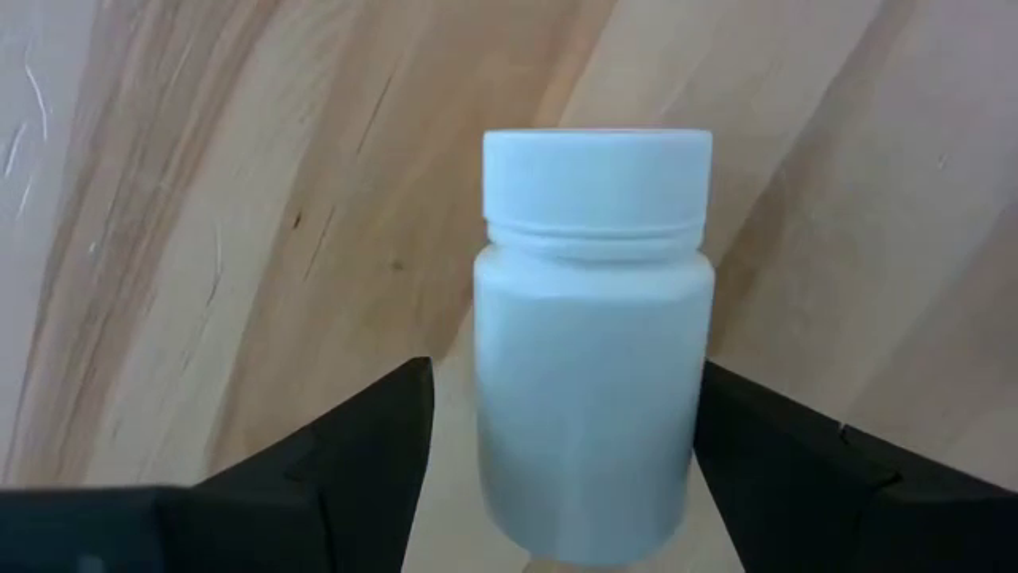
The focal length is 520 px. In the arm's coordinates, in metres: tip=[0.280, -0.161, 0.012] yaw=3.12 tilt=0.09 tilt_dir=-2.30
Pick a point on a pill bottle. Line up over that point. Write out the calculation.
Pill bottle: pixel (592, 333)
Spot straight below the gripper: (560, 381)
Offset right in the picture ~ 0.002 m
Offset up in the picture ~ 0.020 m
Picture right, in the arm's axes = (cos(yaw), sin(yaw)) = (cos(3.12), sin(3.12)) = (-1.000, 0.022)
Picture up, in the arm's axes = (-sin(yaw), cos(yaw)) = (-0.022, -1.000)
Move = offset right * picture right + offset up * picture up = 0.002 * (-1.000, 0.022) + 0.020 * (-0.022, -1.000) = (-0.002, -0.020) m
New position = tip + move = (0.280, -0.161) + (-0.002, -0.020) = (0.278, -0.181) m
Length of the move = sqrt((-0.002)**2 + (-0.020)**2) = 0.02010 m
Lined up to begin with (within 0.02 m)? 0.02010 >= 0.02, so no
